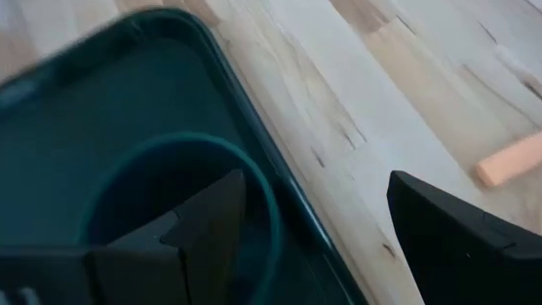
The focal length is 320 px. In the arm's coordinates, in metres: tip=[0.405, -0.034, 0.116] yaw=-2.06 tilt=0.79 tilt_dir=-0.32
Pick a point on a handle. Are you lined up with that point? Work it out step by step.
Handle: at (516, 159)
Going straight down, the gripper lands at: (335, 229)
Gap right in the image ≈ 0.122 m
Gap up in the image ≈ 0.040 m
Image right, in the arm's axes = (cos(yaw), sin(yaw)) = (cos(-2.06), sin(-2.06)) = (-0.470, -0.883)
Image up, in the arm's axes = (-sin(yaw), cos(yaw)) = (0.883, -0.470)
Move = gap right · image right + gap up · image up = 0.122 · (-0.470, -0.883) + 0.040 · (0.883, -0.470) = (-0.022, -0.127) m
New position = tip + move = (0.405, -0.034) + (-0.022, -0.127) = (0.383, -0.161) m
Distance to move = √((-0.022)² + (-0.127)²) = 0.129 m
Lined up (within 0.02 m)? 0.129 ≥ 0.02, so no
